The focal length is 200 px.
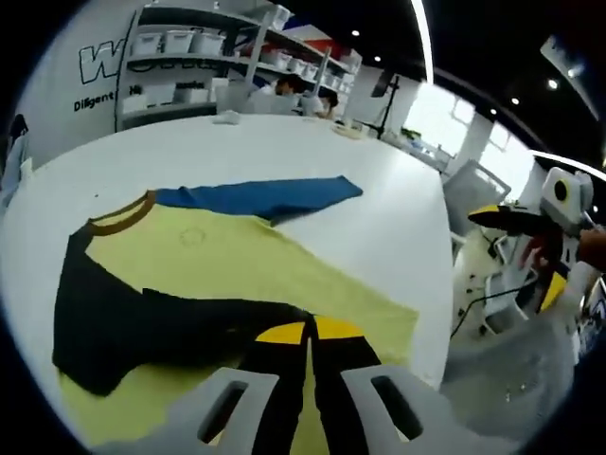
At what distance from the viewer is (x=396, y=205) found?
0.490m

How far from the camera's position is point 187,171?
1.175 feet

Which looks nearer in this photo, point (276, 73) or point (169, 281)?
point (169, 281)

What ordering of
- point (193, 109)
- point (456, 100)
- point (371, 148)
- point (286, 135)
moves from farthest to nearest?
point (456, 100) > point (193, 109) > point (371, 148) > point (286, 135)

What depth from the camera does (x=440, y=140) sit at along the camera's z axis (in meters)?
4.030

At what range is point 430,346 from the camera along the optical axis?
184mm

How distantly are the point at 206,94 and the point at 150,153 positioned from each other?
6.293ft

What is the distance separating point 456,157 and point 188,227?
5.837m

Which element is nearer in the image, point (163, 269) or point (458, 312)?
point (163, 269)

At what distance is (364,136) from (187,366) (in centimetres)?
162.4

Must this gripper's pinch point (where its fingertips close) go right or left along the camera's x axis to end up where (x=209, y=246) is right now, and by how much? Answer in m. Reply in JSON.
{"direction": "left", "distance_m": 0.115}

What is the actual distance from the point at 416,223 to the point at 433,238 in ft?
0.190

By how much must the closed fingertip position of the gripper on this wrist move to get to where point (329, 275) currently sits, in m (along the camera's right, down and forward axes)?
(0.030, 0.010, 0.119)

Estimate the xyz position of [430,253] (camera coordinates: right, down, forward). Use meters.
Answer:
(0.250, 0.054, 0.350)

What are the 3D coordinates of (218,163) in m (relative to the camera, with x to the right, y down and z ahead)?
(-0.204, -0.146, 0.417)

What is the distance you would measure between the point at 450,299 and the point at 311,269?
246 mm

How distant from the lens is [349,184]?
0.490m

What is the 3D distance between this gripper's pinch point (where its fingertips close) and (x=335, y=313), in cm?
9.3

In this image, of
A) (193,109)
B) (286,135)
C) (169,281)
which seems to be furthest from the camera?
(193,109)

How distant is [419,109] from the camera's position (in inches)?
155.61

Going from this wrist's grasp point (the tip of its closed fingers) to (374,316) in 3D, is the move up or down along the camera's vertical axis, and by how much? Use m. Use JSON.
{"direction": "down", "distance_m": 0.053}

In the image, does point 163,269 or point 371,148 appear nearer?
point 163,269

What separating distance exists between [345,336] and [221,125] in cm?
88.2

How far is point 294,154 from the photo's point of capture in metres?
0.589

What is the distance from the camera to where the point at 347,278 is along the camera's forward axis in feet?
0.807

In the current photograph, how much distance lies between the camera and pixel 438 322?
0.711 ft

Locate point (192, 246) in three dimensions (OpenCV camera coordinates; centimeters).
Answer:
(-13.8, 2.4, 21.5)
